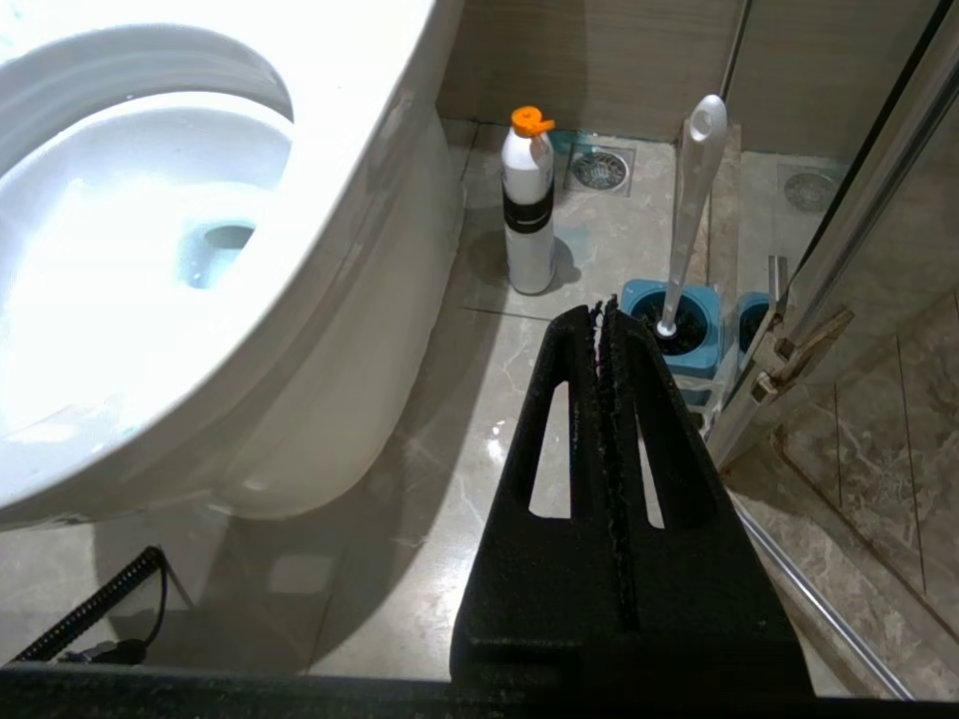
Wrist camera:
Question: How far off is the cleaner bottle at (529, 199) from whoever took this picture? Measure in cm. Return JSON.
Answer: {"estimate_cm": 72.1}

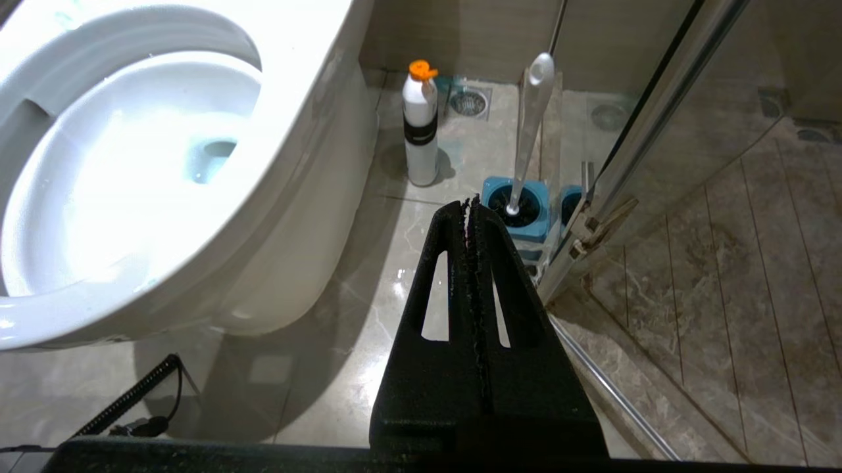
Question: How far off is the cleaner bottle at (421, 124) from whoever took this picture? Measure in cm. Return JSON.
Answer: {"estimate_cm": 71.2}

